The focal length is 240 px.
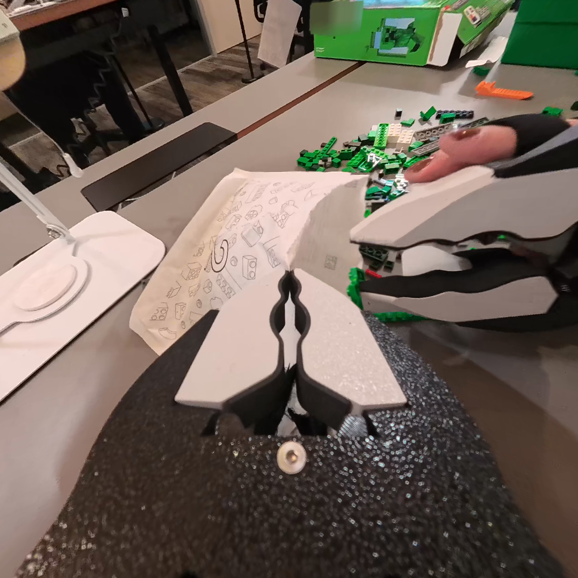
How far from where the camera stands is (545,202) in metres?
0.09

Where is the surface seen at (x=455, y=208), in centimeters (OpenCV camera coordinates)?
(6.5, -3.2, 9.5)

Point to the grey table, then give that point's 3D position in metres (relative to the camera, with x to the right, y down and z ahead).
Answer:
[90, 373], at (-0.174, 0.074, 0.213)

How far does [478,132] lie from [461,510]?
5.48 inches

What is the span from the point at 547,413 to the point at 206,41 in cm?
455.2

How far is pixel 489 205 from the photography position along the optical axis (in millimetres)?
93

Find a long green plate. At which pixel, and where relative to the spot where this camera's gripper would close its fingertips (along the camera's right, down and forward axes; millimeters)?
(394,316), offset (86, 32, 55)

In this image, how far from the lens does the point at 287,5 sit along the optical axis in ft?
6.58

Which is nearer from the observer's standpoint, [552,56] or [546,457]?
[546,457]

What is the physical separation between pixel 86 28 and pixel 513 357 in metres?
1.81

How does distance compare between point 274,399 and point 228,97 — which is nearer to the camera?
point 274,399

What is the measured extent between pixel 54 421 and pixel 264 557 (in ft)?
0.82

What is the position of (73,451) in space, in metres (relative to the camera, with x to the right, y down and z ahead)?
(-0.160, 0.121, 0.180)

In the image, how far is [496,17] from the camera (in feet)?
1.49

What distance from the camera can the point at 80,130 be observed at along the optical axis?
202.4 centimetres

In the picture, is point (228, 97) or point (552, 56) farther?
point (228, 97)

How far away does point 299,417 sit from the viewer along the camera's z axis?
6.77 inches

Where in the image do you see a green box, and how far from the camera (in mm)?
[390, 31], 455 mm

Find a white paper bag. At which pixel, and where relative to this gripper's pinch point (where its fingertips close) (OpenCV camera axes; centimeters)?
(244, 237), offset (-3.1, -2.6, 2.1)

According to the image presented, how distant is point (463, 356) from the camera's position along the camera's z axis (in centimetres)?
17.9

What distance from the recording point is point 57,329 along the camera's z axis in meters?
0.24
